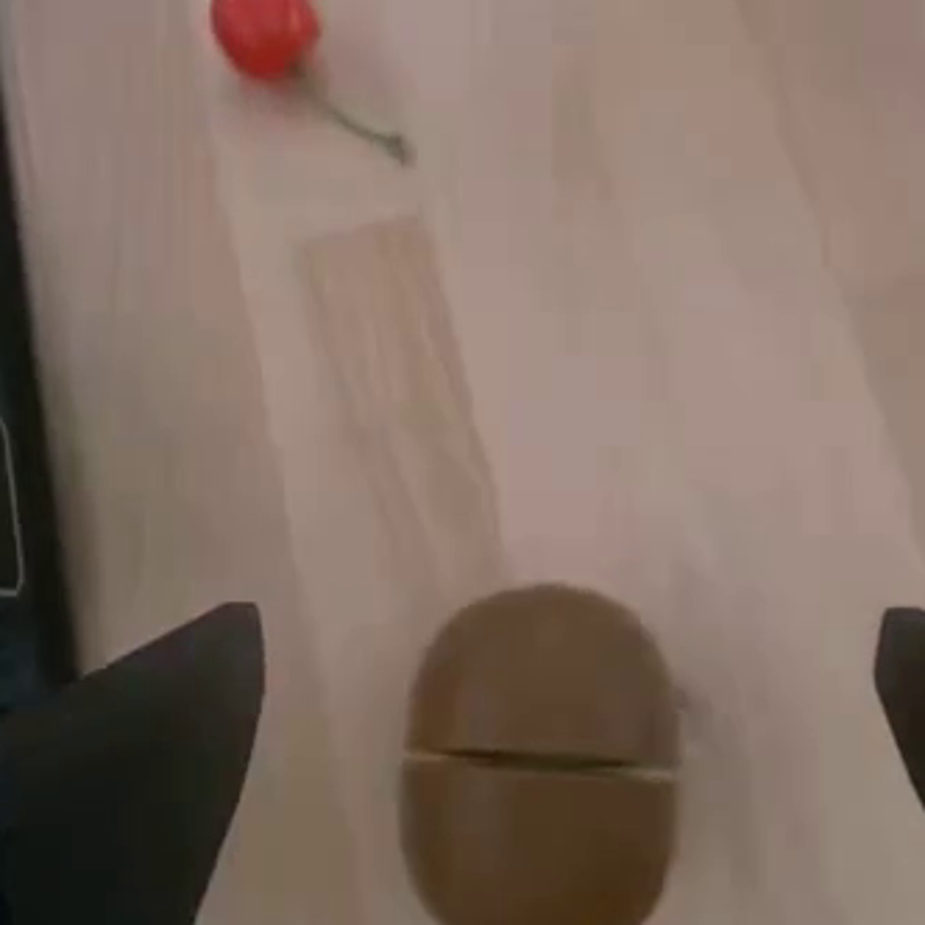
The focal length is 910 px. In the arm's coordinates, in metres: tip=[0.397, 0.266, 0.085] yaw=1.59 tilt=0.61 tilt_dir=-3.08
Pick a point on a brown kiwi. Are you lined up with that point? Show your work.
Brown kiwi: at (541, 767)
Spot straight below the gripper: (571, 677)
Error right in the picture ≈ -0.005 m
Error up in the picture ≈ -0.016 m
Picture right, in the arm's axes = (cos(yaw), sin(yaw)) = (cos(1.59), sin(1.59)) = (-0.019, 1.000)
Picture up, in the arm's axes = (-sin(yaw), cos(yaw)) = (-1.000, -0.019)
Move = error right × picture right + error up × picture up = -0.005 × (-0.019, 1.000) + (-0.016) × (-1.000, -0.019) = (0.016, -0.005) m
New position = tip + move = (0.397, 0.266) + (0.016, -0.005) = (0.413, 0.261) m
Length of the move = √(0.016² + (-0.005)²) = 0.017 m
Lined up (within 0.02 m)? 0.017 < 0.02, so yes
